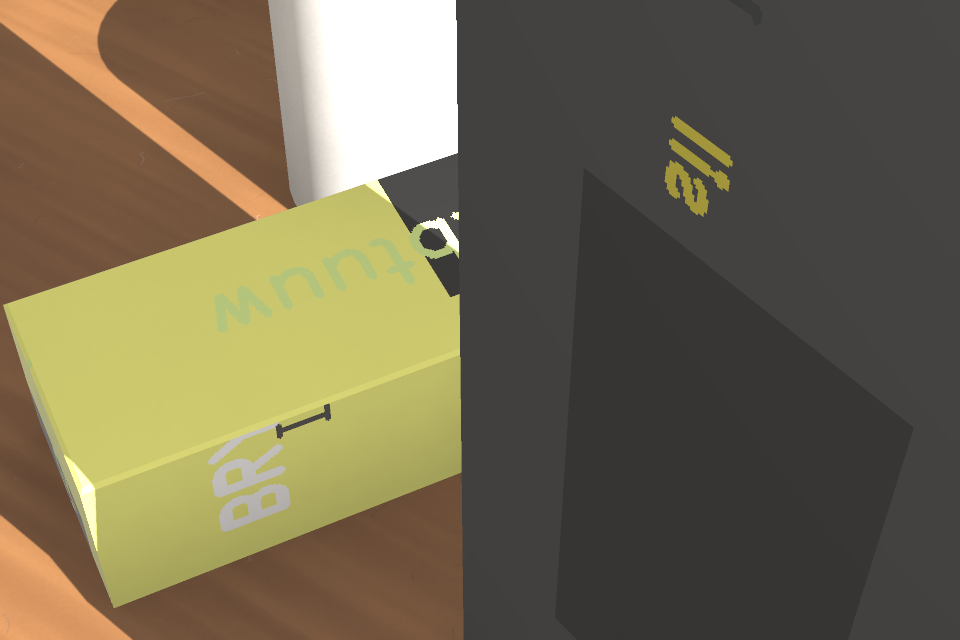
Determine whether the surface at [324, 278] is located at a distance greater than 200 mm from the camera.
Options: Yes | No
Yes
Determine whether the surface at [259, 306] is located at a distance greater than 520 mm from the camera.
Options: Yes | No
No
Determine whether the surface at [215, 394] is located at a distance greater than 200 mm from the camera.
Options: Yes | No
Yes
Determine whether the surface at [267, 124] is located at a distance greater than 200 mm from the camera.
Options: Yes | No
Yes
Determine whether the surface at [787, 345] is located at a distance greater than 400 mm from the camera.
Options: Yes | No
No
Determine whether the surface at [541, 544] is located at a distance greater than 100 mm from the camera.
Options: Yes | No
Yes
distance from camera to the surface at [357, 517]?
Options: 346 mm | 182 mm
346 mm
